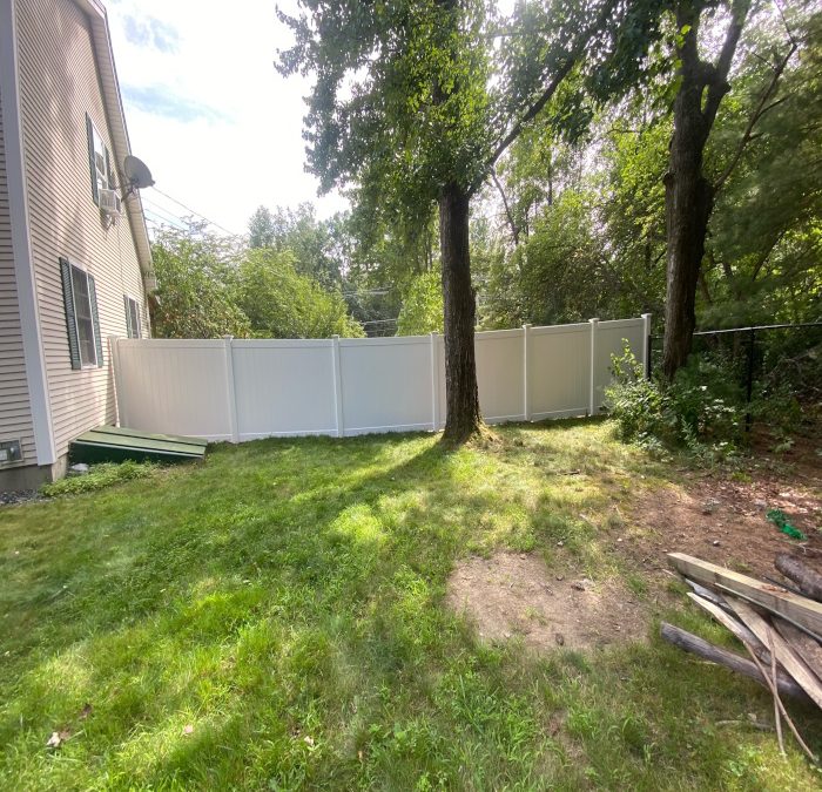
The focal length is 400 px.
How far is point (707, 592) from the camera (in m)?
2.20
